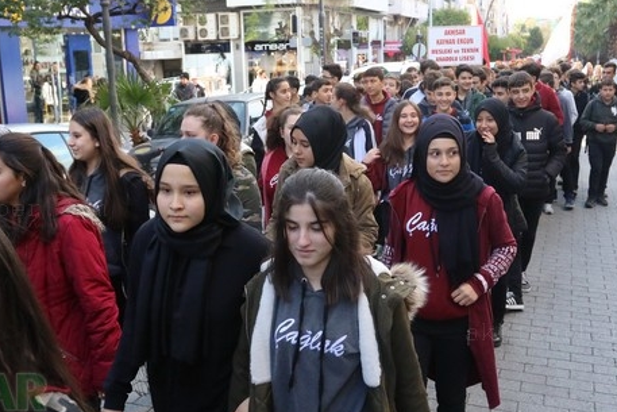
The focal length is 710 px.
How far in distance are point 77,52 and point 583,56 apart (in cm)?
4188

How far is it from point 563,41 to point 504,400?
13900 mm

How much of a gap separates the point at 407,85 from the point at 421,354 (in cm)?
853

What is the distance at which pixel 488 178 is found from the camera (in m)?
5.22

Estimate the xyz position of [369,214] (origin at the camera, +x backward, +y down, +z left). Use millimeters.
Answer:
(-4095, 47, -350)

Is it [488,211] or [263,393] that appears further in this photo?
[488,211]

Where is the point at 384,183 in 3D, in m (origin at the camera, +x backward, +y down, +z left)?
(-5.46, -0.18, -0.58)

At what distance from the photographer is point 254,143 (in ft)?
26.5

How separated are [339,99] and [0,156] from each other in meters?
3.75

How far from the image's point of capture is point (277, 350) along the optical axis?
245 centimetres

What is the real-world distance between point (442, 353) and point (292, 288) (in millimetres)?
1352

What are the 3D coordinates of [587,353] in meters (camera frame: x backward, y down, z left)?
(-5.56, 1.15, -2.17)

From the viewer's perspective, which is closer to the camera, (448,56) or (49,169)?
(49,169)

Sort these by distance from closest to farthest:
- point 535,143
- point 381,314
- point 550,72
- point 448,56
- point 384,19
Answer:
point 381,314
point 535,143
point 550,72
point 448,56
point 384,19

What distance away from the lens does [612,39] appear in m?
49.1

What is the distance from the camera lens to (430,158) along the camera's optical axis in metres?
3.49

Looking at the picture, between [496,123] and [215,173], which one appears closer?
[215,173]

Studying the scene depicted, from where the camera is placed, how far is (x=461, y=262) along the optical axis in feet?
11.3

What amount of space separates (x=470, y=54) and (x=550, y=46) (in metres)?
3.74

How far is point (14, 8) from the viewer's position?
44.3 ft

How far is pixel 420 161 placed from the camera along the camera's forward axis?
356 centimetres

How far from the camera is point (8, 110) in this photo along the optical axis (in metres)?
18.5

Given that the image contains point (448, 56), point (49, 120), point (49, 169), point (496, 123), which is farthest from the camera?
point (49, 120)
